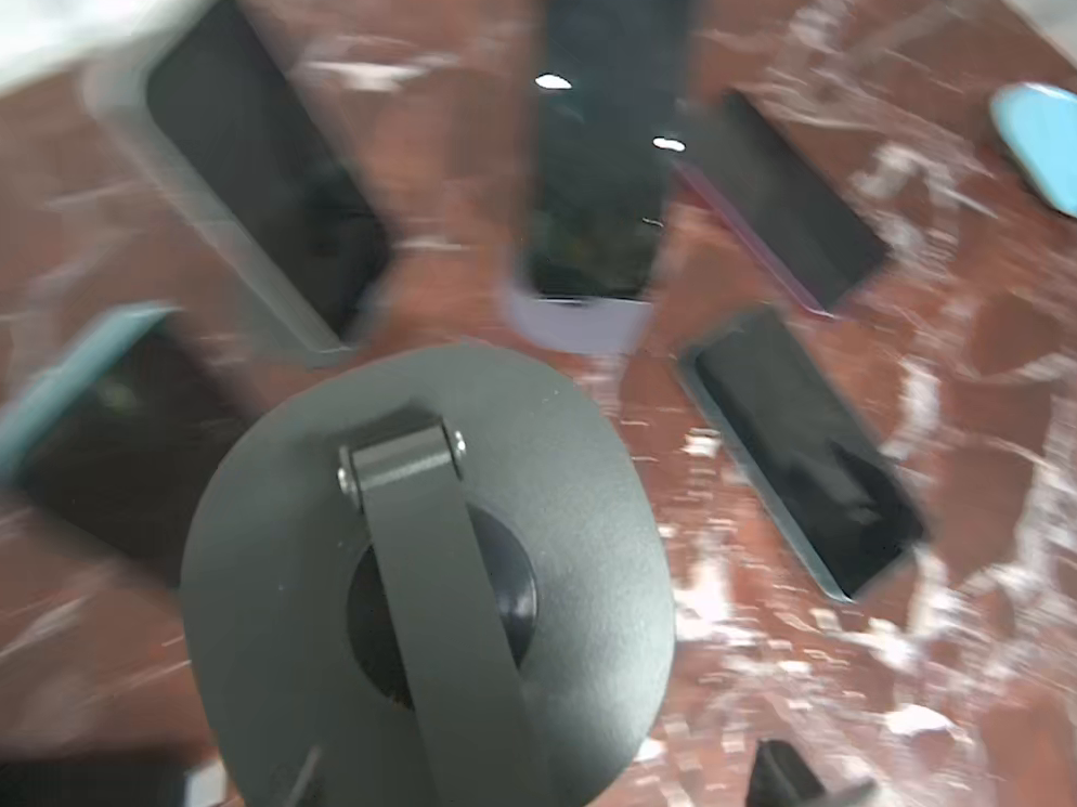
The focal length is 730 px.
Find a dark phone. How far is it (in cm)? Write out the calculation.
Location: (832, 493)
Edges: (755, 485), (855, 418)
Size in pixels = sqrt((855 - 755)^2 + (485 - 418)^2) = 120 px
Actual size ≈ 6.8 cm
Distance = focal length * actual size / size in pixels = 730 * 6.8 / 120 = 41.4 cm
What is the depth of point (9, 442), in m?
0.208
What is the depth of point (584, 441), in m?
0.133
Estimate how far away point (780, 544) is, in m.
0.376
